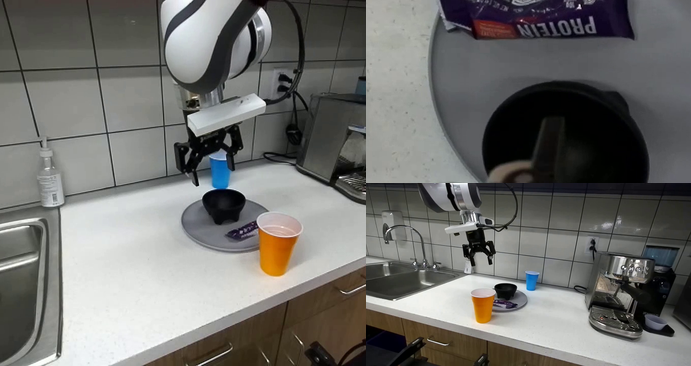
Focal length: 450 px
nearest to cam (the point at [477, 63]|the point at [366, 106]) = point at [477, 63]
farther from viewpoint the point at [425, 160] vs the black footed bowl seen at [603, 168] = point at [425, 160]
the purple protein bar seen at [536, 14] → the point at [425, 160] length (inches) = 8
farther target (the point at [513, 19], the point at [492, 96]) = point at [492, 96]
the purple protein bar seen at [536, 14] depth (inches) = 13
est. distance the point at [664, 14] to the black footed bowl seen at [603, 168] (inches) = 5
